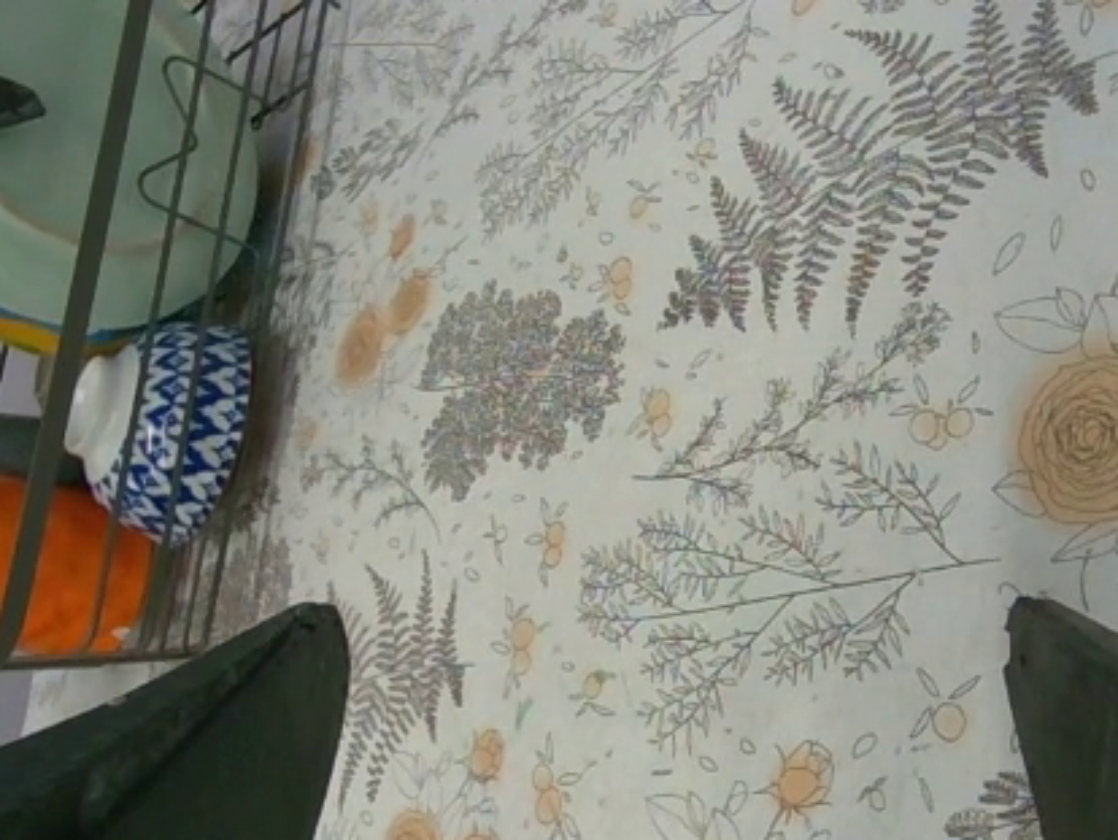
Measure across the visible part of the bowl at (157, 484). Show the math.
Real size ≈ 10.0 cm
Edges: (132, 528), (178, 322)
Size in pixels = √((178 - 132)² + (528 - 322)²) = 211 px
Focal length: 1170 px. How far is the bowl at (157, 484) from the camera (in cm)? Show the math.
Depth = focal length · real size / size in pixels = 1170 · 10.0 / 211 = 55.5 cm
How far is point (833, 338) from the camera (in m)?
0.339
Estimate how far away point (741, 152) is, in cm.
38.6
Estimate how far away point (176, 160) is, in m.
0.565
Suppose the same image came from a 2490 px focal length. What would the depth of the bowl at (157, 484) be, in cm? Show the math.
Depth = focal length · real size / size in pixels = 2490 · 10.0 / 211 = 118.0 cm
